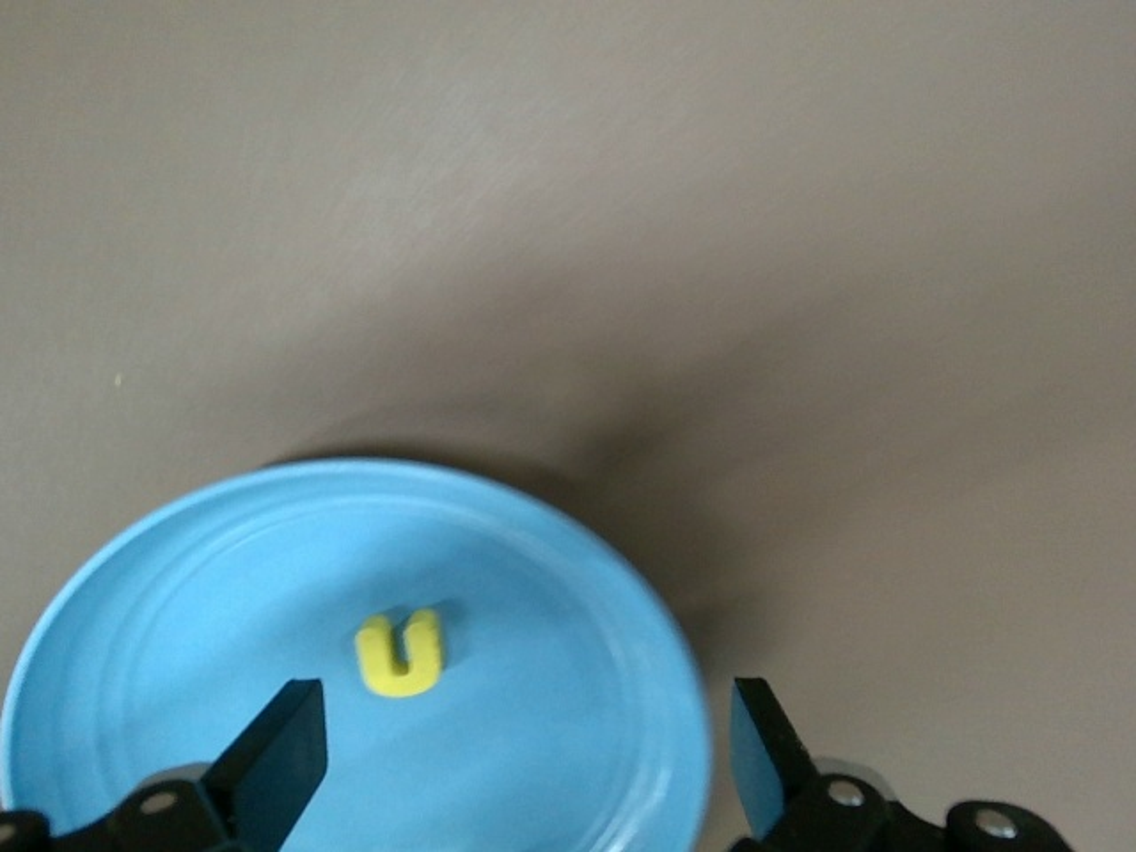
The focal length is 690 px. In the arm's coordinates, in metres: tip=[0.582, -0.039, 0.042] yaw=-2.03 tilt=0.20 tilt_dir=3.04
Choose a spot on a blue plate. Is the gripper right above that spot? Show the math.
Blue plate: pixel (586, 588)
Spot straight below the gripper: (528, 608)
Gap right in the picture ≈ 0.017 m
Gap up in the picture ≈ 0.008 m
Picture right, in the arm's axes = (cos(yaw), sin(yaw)) = (cos(-2.03), sin(-2.03)) = (-0.443, -0.896)
Picture up, in the arm's axes = (-sin(yaw), cos(yaw)) = (0.896, -0.443)
Move = gap right × picture right + gap up × picture up = 0.017 × (-0.443, -0.896) + 0.008 × (0.896, -0.443) = (0.000, -0.019) m
Target = tip + move = (0.582, -0.039) + (0.000, -0.019) = (0.582, -0.058) m
Distance to move = √(0.000² + (-0.019)²) = 0.019 m
Lined up (within 0.02 m)? 0.019 < 0.02, so yes
